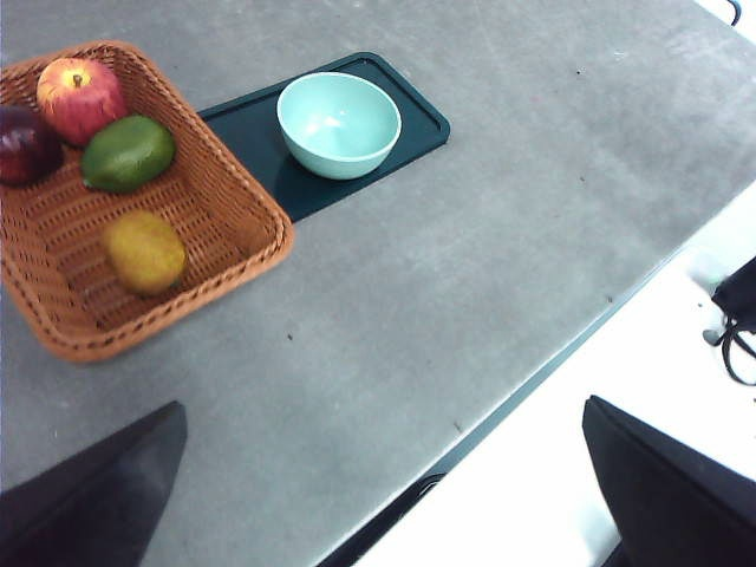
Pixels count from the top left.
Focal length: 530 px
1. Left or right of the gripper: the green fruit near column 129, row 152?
Horizontally, the green fruit near column 129, row 152 is offset from the gripper to the left.
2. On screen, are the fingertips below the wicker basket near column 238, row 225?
Yes.
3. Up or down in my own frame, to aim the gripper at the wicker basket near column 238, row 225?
To aim directly at the wicker basket near column 238, row 225, the end effector must shift, in its own frame, down.
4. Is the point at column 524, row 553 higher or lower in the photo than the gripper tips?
The point at column 524, row 553 is lower in the photo.
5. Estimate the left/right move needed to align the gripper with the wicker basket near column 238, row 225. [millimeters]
Centering the tool tip on the wicker basket near column 238, row 225 calls for a sideways translation of 131 mm to the left.
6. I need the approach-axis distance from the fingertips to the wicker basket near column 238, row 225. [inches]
Along where the gripper points, the separation between its tips and the wicker basket near column 238, row 225 is 13.8 in.
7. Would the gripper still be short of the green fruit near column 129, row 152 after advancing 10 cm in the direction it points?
Yes.
